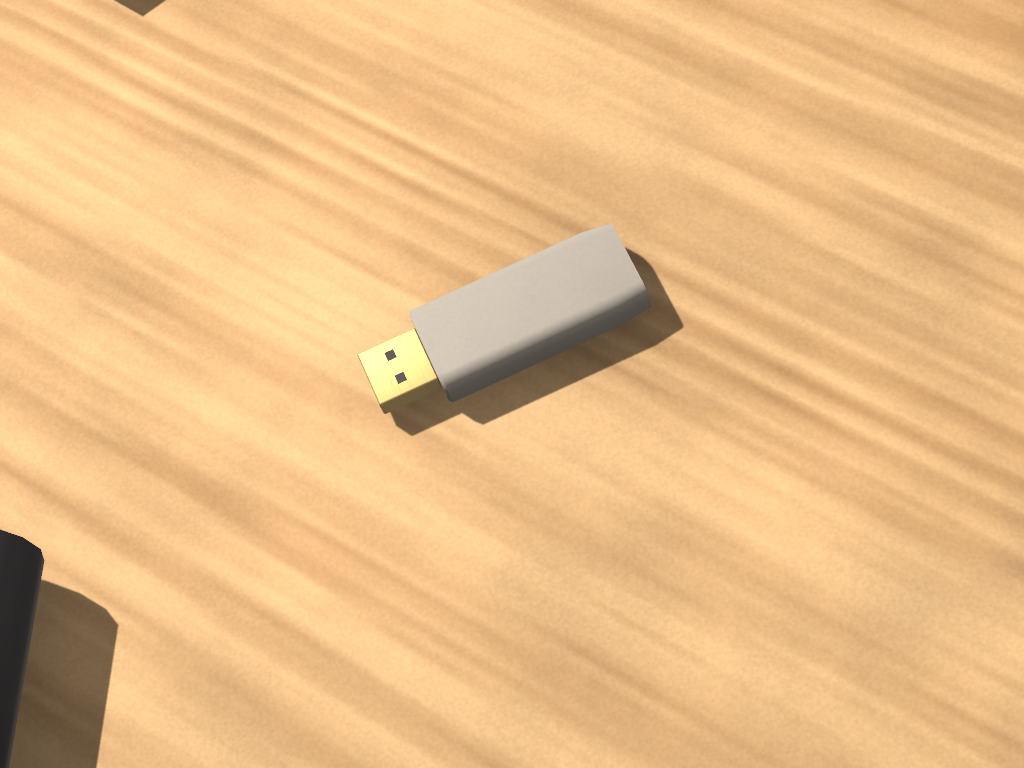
How far would I have to move to get from pixel [418, 170] to the plug at [509, 320] in a straight line?
(A) 3.9 inches
(B) 1.8 inches
(C) 8.6 inches
(D) 18.7 inches
Answer: B
How far away does pixel [418, 170] sit from the point where this was shot?
(A) 17.0 inches
(B) 8.9 inches
(C) 4.7 inches
Answer: A
From this vantage point, how far off is the plug at [509, 320]?
(A) 15.9 inches
(B) 8.0 inches
Answer: A
For this image, determine the depth of pixel [87, 505].
(A) 3.5 inches
(B) 16.2 inches
(C) 7.5 inches
(D) 1.6 inches
Answer: B
